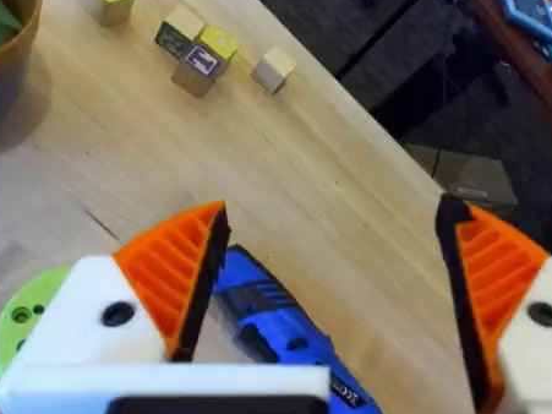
How far away does the spot at pixel (x=338, y=145) sit from the point where this was shot? Report lengths in centimetres.

About 49.1 cm from the camera.

Point to a blue screwdriver, then give the depth in centimetres.

(x=279, y=334), 32.8 cm

Checking: how far is the spot at pixel (x=187, y=69) from my camera right now? Report lengths in centimetres.

Its depth is about 40.3 cm.

